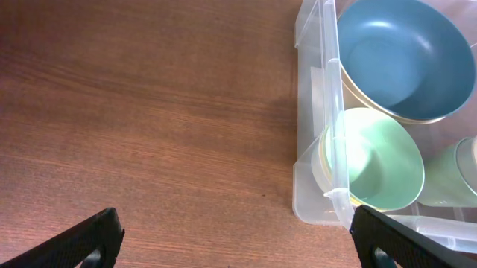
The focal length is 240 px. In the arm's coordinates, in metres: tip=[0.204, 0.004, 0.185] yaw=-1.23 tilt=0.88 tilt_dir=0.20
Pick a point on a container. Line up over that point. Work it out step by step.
Container: pixel (446, 224)
Spot straight below the gripper: (208, 232)
Gap right in the image ≈ 0.193 m
Gap up in the image ≈ 0.006 m
Image right, in the arm's axes = (cos(yaw), sin(yaw)) = (cos(-1.23), sin(-1.23)) = (0.334, -0.942)
Image up, in the arm's axes = (-sin(yaw), cos(yaw)) = (0.942, 0.334)
Move = gap right * image right + gap up * image up = 0.193 * (0.334, -0.942) + 0.006 * (0.942, 0.334) = (0.070, -0.180) m
Goal = tip + move = (0.204, 0.004) + (0.070, -0.180) = (0.274, -0.176) m
Length of the move = sqrt(0.070^2 + (-0.180)^2) = 0.193 m
Lined up to begin with (within 0.02 m)? 0.193 >= 0.02, so no
